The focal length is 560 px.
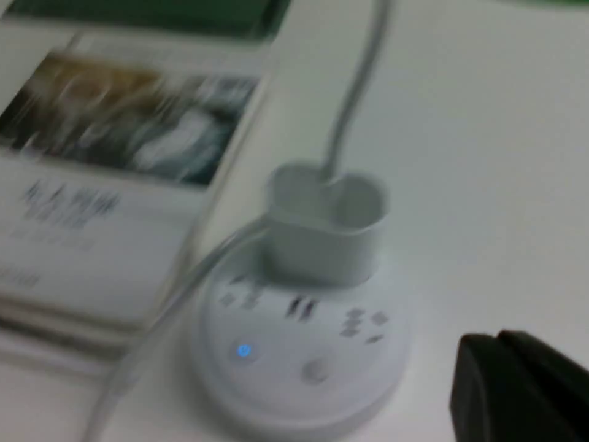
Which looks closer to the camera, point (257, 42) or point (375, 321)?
point (375, 321)

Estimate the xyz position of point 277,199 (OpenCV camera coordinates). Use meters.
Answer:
(-0.010, -0.012, 0.313)

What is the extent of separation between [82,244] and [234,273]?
10.0 centimetres

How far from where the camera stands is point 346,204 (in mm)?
310

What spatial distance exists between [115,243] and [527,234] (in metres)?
0.278

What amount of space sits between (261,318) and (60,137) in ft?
0.698

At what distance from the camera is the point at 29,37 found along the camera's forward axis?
1.788ft

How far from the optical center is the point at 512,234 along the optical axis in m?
0.390

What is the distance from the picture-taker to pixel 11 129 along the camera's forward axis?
16.61 inches

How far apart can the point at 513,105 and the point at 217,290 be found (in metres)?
0.295

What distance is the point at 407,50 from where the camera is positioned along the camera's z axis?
1.691 feet

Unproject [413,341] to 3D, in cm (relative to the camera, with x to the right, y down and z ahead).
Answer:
(6.8, 6.9, 31.9)

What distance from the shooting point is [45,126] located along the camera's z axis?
421mm

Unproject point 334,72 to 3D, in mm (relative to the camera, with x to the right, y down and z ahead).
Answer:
(35, -130, 492)

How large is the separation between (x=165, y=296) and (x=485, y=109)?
0.978 feet

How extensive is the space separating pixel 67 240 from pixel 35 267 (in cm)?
2.5

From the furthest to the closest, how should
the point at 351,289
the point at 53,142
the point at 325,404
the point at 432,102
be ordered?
the point at 432,102 → the point at 53,142 → the point at 351,289 → the point at 325,404

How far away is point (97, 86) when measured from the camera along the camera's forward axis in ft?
1.450

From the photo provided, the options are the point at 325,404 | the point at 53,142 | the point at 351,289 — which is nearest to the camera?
the point at 325,404

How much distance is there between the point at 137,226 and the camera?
36.1cm

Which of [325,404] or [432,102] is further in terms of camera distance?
[432,102]

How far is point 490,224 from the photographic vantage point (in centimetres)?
39.6

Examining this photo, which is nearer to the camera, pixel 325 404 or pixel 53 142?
pixel 325 404
